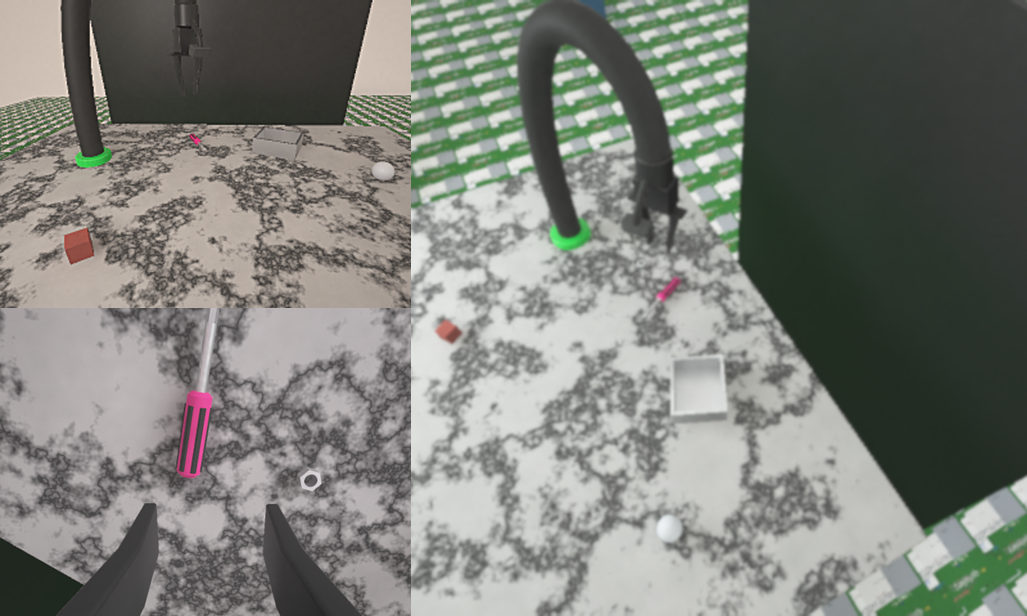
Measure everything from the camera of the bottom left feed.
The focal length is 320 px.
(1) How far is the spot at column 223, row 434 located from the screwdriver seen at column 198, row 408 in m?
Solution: 0.036 m
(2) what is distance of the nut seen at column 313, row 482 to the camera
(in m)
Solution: 0.263 m
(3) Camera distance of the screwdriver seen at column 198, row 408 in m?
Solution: 0.228 m
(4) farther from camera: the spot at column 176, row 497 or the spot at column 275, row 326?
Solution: the spot at column 176, row 497
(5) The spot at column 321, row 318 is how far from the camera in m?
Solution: 0.230 m
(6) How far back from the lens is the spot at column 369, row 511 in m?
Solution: 0.276 m
